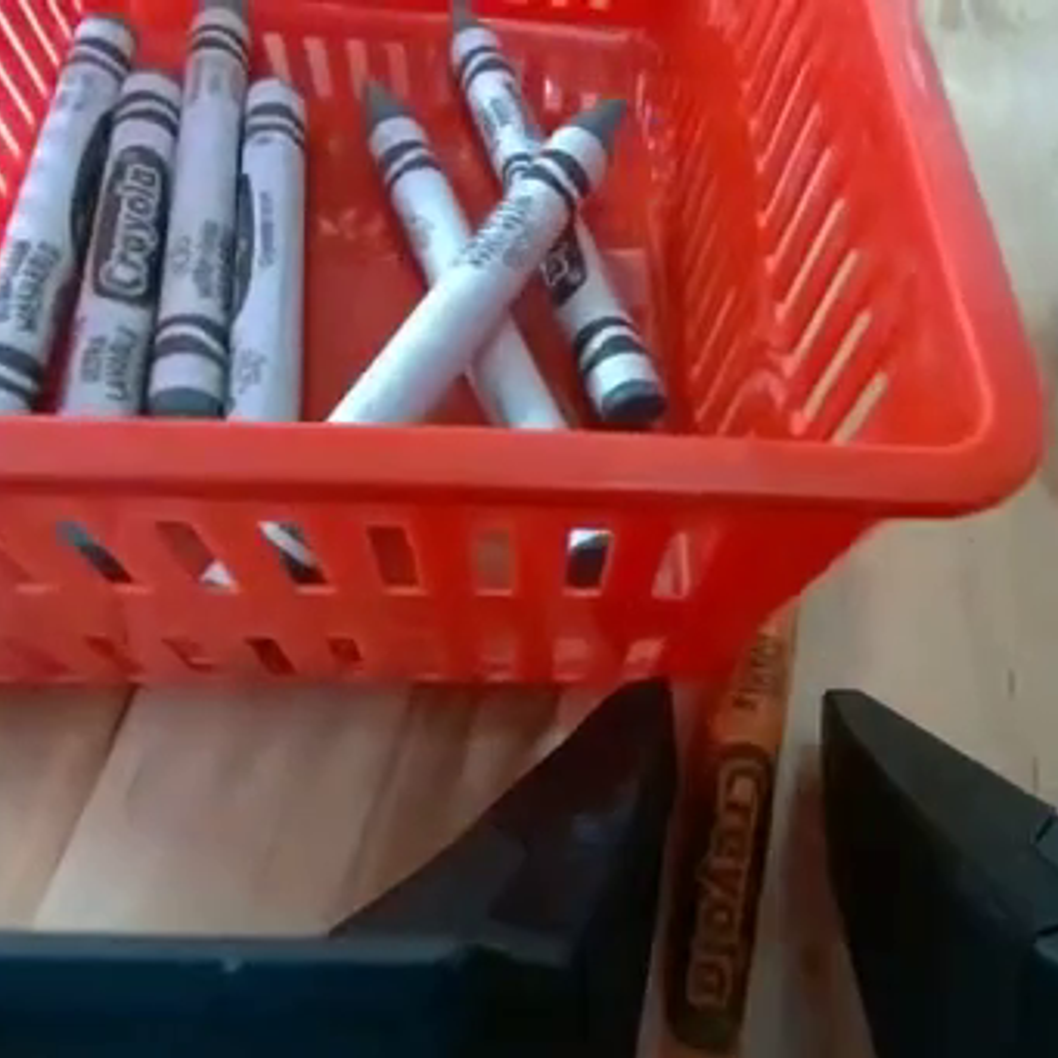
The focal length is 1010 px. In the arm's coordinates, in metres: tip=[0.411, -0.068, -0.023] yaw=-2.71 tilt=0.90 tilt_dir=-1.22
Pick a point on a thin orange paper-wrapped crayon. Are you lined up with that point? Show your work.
Thin orange paper-wrapped crayon: pixel (718, 873)
Where the gripper would land if it went straight down: (751, 742)
Error right in the image ≈ -0.005 m
Error up in the image ≈ -0.016 m
Image right, in the arm's axes = (cos(yaw), sin(yaw)) = (cos(-2.71), sin(-2.71)) = (-0.908, -0.418)
Image up, in the arm's axes = (-sin(yaw), cos(yaw)) = (0.418, -0.908)
Move = error right × image right + error up × image up = -0.005 × (-0.908, -0.418) + (-0.016) × (0.418, -0.908) = (-0.002, 0.017) m
Goal = tip + move = (0.411, -0.068) + (-0.002, 0.017) = (0.409, -0.051) m
Length of the move = √((-0.002)² + 0.017²) = 0.017 m
Lined up (within 0.02 m)? 0.017 < 0.02, so yes
